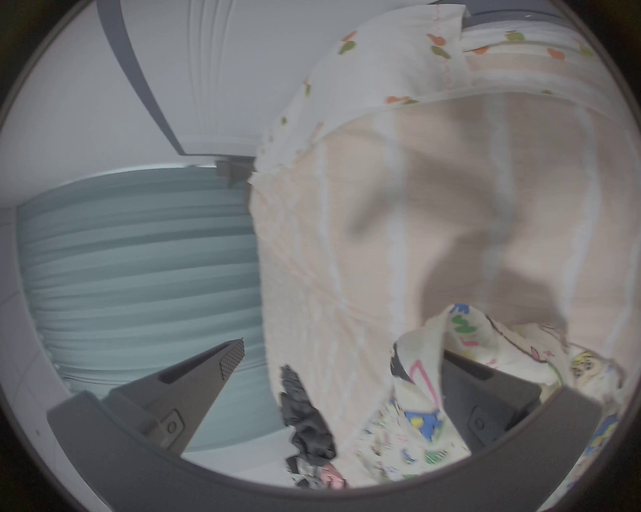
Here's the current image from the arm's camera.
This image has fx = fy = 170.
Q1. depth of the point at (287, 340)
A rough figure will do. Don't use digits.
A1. seven hundred eight millimetres

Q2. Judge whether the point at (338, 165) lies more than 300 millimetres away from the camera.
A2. no

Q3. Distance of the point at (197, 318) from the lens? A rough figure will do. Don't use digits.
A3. one thousand one hundred twenty-two millimetres

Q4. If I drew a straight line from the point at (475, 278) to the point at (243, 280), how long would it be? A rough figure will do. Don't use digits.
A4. one thousand three hundred ninety-two millimetres

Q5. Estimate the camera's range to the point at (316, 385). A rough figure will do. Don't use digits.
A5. four hundred ninety millimetres

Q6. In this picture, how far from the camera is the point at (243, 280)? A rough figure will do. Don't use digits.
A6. one thousand two hundred eighty-two millimetres

